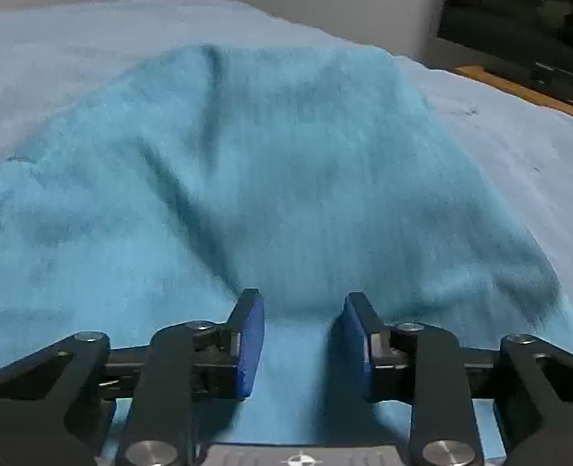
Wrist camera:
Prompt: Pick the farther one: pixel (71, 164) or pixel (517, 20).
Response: Pixel (517, 20) is the more distant one.

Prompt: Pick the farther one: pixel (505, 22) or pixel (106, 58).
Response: Pixel (505, 22) is the more distant one.

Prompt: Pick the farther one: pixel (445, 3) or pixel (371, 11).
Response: Pixel (371, 11) is the more distant one.

